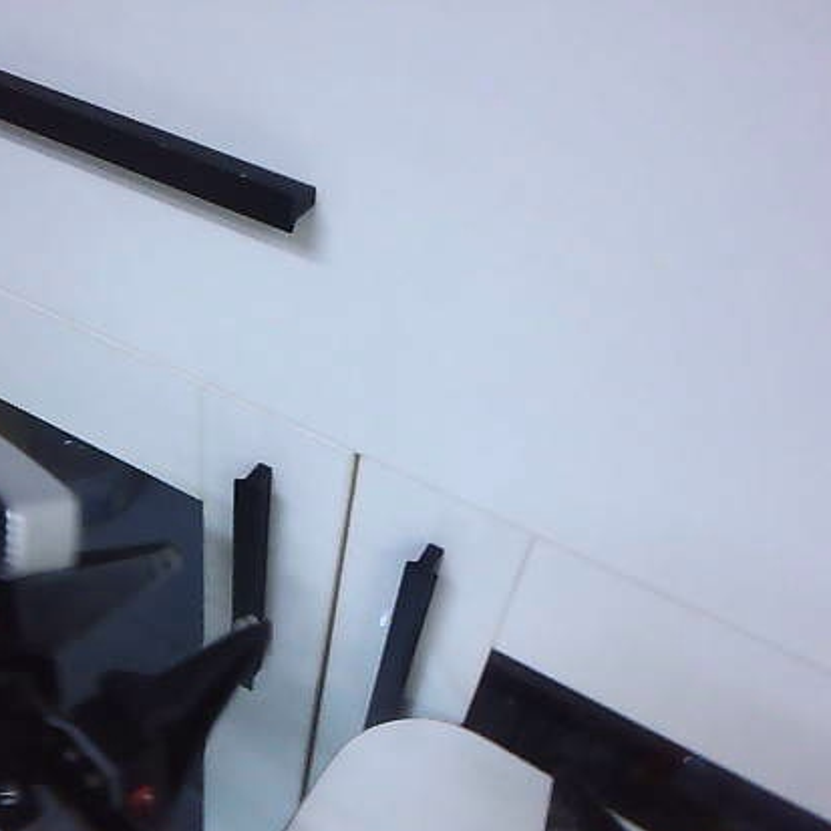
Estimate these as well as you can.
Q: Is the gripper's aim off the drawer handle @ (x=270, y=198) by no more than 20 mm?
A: Yes.
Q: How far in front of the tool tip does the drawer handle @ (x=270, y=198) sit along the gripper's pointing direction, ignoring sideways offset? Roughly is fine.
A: 203 mm.
